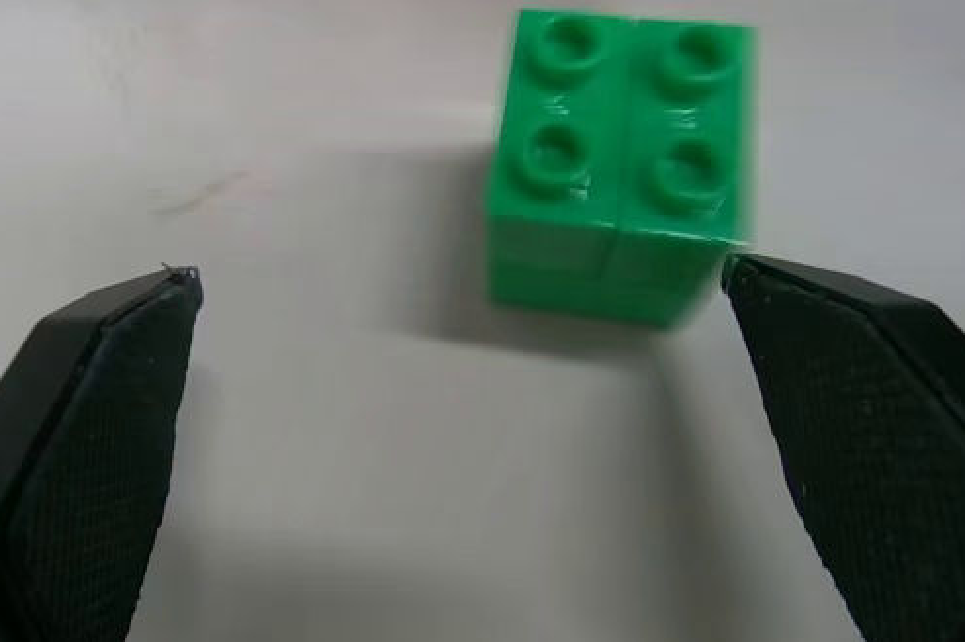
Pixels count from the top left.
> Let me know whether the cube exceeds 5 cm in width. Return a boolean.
False
